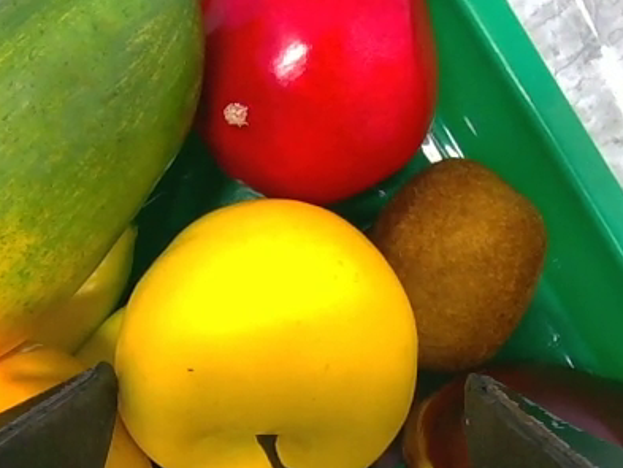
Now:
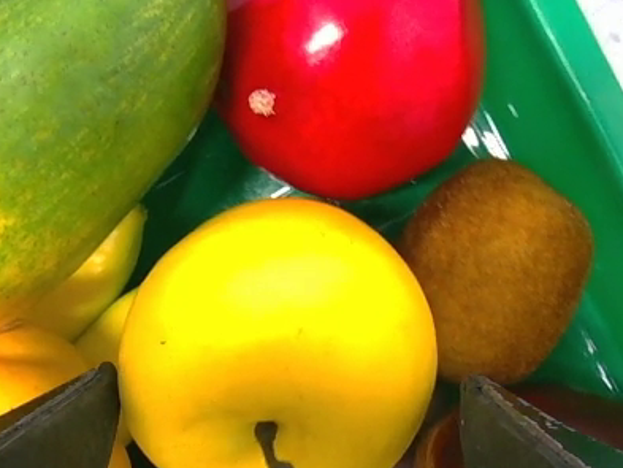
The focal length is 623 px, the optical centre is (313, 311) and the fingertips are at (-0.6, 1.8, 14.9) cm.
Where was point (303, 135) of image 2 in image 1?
[276, 143]
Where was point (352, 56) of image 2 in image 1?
[317, 69]
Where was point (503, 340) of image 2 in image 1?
[466, 324]
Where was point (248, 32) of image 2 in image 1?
[223, 52]
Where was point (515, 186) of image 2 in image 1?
[477, 182]
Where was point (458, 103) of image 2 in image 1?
[417, 111]
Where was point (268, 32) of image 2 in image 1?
[241, 51]
